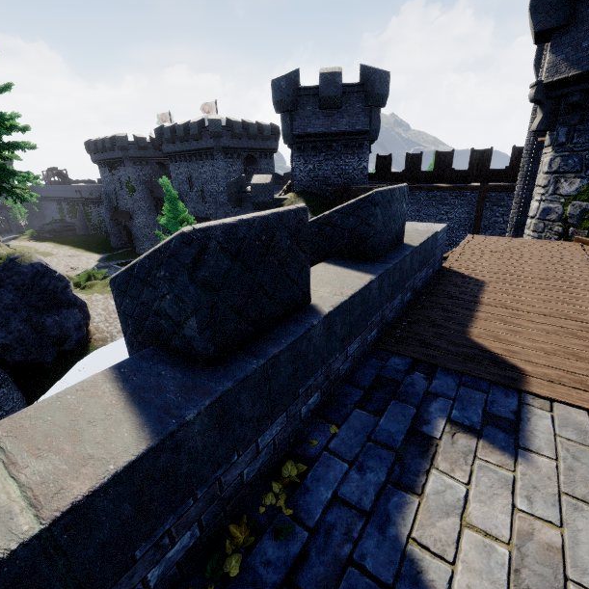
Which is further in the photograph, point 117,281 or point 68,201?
point 68,201

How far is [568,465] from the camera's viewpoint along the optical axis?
2502 millimetres

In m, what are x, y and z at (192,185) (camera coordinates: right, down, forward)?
(-12.88, -13.83, 38.91)

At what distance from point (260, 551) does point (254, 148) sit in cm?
4142

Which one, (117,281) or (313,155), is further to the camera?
(313,155)

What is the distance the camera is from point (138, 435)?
5.50 ft

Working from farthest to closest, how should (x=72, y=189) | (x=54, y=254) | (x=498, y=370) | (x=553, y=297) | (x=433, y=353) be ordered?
(x=72, y=189), (x=54, y=254), (x=553, y=297), (x=433, y=353), (x=498, y=370)

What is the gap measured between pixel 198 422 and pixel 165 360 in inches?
27.2

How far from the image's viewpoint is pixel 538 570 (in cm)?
191

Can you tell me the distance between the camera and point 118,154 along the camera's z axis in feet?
149

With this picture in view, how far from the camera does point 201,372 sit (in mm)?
2161

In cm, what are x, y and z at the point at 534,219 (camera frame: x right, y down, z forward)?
(839, -264, 1060)

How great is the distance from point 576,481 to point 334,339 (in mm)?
2163

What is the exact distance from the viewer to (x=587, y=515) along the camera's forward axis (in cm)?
215

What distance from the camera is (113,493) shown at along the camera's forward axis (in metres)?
1.47

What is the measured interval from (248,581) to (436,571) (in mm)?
1152

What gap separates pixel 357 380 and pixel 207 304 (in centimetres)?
223

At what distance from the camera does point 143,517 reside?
5.38 ft

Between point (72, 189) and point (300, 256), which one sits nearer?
point (300, 256)

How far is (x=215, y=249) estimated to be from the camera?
2034 millimetres

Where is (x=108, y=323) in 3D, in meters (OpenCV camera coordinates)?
(-13.61, 2.08, 22.84)

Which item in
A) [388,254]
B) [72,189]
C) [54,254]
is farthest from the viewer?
[72,189]

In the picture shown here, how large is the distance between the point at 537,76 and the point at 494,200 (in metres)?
6.02
